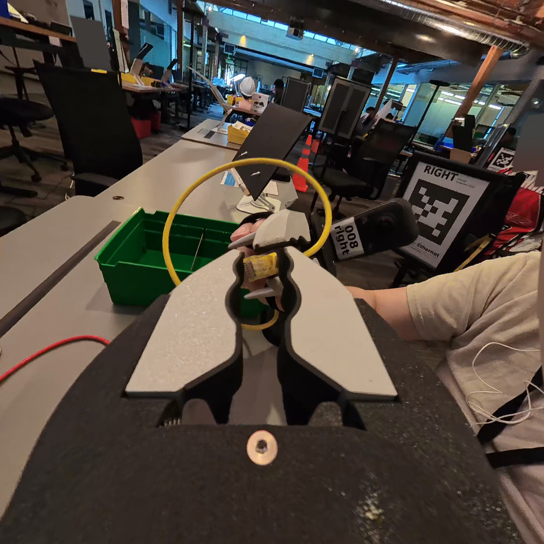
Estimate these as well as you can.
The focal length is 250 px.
Q: The grey table at pixel (44, 248) vs the spot at (134, 316), which is nearer the lens? Return JSON.
A: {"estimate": "spot at (134, 316)"}
Q: What is the direct line distance between the marker board at pixel (438, 208) and the green bin at pixel (132, 271) (centimeters)? No need to be exact. Return JSON.
A: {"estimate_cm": 82}
Q: From where this photo was taken, how far away is the green bin at pixel (132, 271) (centimeters)? No need to be exact. Return JSON.
A: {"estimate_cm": 40}
Q: Estimate the true distance between the grey table at pixel (44, 248) and the spot at (384, 255). Report lengths in centimeters. No need to be exact. Return JSON.
A: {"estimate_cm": 256}
Q: Give the 3D distance separating the spot at (134, 316) and the spot at (341, 127). Report lengths in centimeters. No need to be exact. Return JSON.
A: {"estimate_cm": 187}
Q: what is distance of the marker board at pixel (438, 208) to the camera
Report lengths in centimeters. No need to be exact. Return JSON.
A: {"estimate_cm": 76}
Q: Find the distance between the spot at (265, 337) and the spot at (19, 418). Report lengths in centimeters. No need to be exact. Return JSON.
A: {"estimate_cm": 34}
Q: Depth of the spot at (148, 172) minus depth of the spot at (265, 337) (centimeters)? No need to be exact. Return JSON.
A: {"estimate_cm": 65}
